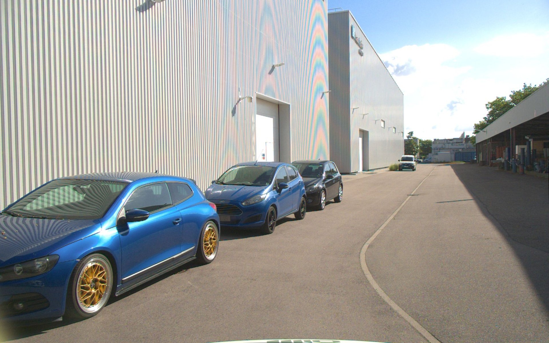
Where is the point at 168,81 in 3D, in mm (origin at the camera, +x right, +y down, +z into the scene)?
(-3483, -2617, 14545)

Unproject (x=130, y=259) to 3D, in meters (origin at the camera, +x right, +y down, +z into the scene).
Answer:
(-1.64, 0.96, 5.10)

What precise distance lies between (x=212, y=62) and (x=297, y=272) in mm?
12318

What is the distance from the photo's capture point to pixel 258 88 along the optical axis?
850 inches

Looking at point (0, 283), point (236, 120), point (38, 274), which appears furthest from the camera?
point (236, 120)

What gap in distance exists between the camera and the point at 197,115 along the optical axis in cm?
1629

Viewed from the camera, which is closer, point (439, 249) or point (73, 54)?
point (439, 249)

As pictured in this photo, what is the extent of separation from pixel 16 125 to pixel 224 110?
9539mm

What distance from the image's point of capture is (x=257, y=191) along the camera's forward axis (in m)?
9.79

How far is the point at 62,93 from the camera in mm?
10505

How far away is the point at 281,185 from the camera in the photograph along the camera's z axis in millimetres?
10423

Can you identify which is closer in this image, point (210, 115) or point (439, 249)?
point (439, 249)

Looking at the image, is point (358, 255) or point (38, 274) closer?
point (38, 274)

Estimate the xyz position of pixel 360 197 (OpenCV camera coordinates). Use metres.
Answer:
(3.36, 1.12, 19.05)

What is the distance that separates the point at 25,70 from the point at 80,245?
21.2ft

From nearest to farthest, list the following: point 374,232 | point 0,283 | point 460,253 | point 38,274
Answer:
point 0,283 < point 38,274 < point 460,253 < point 374,232

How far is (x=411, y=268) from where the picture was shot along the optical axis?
673 cm

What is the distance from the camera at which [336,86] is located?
43.2 metres

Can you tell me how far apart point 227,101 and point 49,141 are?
29.8ft

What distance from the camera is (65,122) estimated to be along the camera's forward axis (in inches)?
417

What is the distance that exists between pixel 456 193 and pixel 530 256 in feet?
42.0

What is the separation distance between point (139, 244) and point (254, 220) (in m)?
4.29

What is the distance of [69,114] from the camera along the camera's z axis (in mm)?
10668
